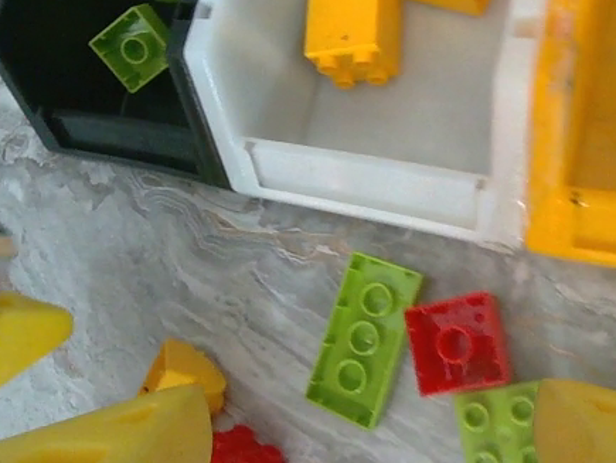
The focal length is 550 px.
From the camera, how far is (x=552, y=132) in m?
0.14

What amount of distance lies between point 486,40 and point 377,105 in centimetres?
5.5

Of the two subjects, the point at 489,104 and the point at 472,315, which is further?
the point at 489,104

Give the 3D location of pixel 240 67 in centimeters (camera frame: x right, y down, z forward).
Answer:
(-2.5, -6.2, 20.9)

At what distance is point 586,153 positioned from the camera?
0.647 feet

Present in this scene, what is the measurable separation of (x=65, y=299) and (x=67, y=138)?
9.1 centimetres

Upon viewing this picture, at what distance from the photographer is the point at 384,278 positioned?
0.735ft

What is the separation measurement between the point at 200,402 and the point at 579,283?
6.19 inches

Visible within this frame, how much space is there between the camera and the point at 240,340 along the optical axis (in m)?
0.26

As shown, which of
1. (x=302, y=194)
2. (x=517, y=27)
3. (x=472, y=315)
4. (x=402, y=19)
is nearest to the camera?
(x=517, y=27)

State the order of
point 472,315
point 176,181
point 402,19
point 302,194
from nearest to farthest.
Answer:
point 472,315, point 302,194, point 402,19, point 176,181

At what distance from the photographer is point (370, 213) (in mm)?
206

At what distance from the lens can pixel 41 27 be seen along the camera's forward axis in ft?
0.89

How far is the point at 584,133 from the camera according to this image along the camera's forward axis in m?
0.19

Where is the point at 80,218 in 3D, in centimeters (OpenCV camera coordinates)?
(-12.7, -0.8, 32.4)

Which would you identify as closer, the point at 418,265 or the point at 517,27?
the point at 517,27

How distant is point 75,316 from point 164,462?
0.26 meters

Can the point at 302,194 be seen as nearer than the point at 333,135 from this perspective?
Yes

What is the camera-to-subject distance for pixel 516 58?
0.14 m

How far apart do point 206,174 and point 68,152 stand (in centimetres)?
9.1

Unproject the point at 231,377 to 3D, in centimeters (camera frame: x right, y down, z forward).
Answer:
(-3.4, 6.7, 26.2)

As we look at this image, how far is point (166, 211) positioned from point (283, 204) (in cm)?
7.0

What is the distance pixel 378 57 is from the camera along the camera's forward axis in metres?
0.22
